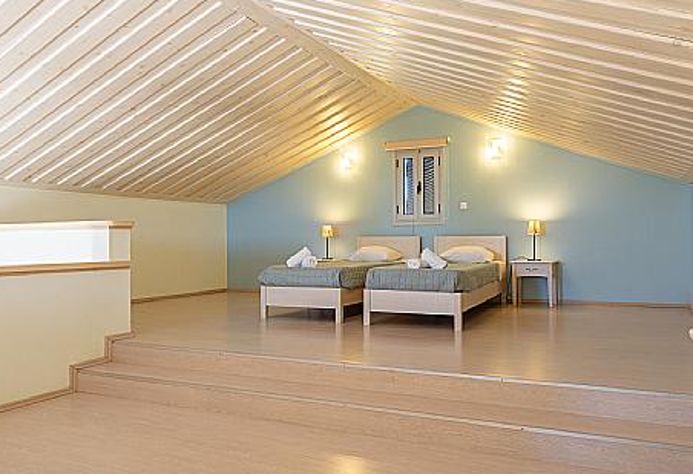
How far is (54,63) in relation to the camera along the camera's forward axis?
5.13 meters

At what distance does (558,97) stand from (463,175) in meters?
3.73

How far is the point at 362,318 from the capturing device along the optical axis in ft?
21.5

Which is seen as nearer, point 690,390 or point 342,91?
point 690,390

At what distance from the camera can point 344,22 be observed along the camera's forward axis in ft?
14.6

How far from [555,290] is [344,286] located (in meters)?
2.94

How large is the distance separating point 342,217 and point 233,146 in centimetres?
203

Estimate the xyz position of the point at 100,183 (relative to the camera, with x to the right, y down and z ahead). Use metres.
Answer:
(-2.89, -0.64, 7.50)

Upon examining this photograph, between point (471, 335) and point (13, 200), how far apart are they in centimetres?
508

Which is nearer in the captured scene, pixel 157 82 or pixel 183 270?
pixel 157 82

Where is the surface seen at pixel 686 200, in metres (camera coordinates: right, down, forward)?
(4.08, -0.44, 6.82)

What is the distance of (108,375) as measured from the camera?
4911mm

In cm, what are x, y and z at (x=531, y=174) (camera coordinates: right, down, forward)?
(244, -83, 769)

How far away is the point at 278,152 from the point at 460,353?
189 inches

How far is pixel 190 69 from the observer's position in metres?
5.78

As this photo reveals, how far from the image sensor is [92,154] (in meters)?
6.73

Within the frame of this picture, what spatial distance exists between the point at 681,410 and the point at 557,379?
0.72 m

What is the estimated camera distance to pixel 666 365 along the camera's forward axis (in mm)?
3823

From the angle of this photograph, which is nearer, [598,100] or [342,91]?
[598,100]

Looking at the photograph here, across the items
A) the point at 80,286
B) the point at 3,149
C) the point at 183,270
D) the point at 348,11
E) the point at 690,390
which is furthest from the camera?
the point at 183,270

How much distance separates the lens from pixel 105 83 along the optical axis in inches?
220

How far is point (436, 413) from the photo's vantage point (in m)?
3.53

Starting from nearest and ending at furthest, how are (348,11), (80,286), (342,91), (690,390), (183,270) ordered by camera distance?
(690,390) → (348,11) → (80,286) → (342,91) → (183,270)
